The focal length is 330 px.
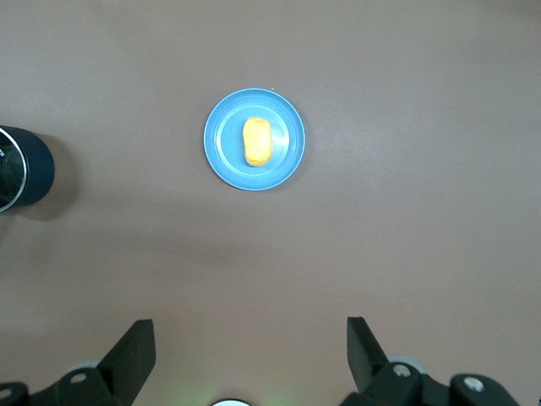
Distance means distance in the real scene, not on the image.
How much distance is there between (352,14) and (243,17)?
0.210 meters

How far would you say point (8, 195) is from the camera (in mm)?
615

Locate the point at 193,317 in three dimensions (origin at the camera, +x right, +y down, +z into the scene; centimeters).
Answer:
(-17.2, 24.5, 70.6)

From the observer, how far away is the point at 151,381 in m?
0.724

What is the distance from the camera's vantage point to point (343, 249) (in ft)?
2.260

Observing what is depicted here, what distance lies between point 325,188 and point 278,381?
44.3cm

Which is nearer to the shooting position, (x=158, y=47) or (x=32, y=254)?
(x=158, y=47)

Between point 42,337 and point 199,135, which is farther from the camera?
point 42,337

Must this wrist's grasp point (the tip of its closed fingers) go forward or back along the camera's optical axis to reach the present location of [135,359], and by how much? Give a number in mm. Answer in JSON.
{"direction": "back", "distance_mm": 35}

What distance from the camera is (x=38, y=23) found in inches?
24.84

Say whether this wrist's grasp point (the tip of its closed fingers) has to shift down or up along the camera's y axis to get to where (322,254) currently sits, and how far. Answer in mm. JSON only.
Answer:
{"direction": "down", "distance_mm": 45}

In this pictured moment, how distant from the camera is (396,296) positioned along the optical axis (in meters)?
0.703

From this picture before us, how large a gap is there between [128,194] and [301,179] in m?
0.357

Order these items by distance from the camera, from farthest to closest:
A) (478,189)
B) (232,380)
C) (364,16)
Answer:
1. (232,380)
2. (478,189)
3. (364,16)

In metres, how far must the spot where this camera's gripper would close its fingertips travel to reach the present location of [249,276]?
0.541

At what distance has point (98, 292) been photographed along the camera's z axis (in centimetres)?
69.9

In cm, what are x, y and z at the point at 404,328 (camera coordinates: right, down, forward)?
(28.9, 27.2, 71.2)

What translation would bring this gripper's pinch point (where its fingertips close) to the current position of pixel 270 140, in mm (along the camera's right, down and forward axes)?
(6, -180, 458)

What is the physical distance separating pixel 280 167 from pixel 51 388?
1.878 ft

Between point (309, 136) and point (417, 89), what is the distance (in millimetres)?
233

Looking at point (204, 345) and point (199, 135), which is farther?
point (204, 345)

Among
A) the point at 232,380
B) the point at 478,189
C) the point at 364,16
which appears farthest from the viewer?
the point at 232,380

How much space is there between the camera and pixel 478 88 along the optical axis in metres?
0.648

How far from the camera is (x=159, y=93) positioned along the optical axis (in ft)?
2.125

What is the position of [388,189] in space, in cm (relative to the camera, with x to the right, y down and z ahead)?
(23.9, -3.0, 67.4)

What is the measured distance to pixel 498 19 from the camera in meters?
0.633

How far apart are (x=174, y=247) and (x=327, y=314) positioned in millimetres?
357
